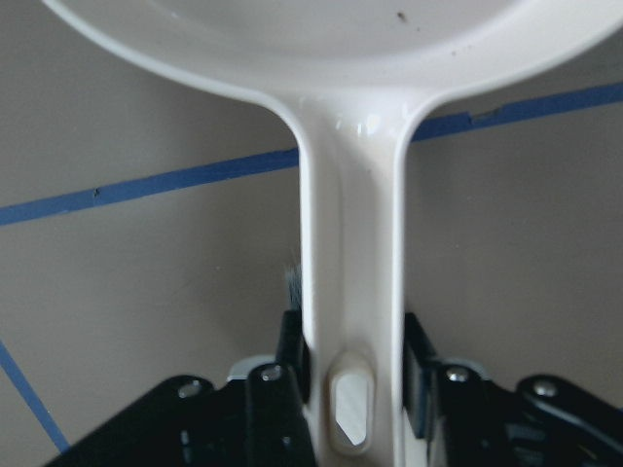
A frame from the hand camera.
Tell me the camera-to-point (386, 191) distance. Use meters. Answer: 0.146
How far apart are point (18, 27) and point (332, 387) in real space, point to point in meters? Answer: 0.197
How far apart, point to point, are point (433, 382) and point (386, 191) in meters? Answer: 0.065
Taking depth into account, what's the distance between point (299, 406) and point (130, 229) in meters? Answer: 0.171
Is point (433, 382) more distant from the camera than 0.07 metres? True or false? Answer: True
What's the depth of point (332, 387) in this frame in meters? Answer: 0.139
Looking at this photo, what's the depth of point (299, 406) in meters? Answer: 0.094
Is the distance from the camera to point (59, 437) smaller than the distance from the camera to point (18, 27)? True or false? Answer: False
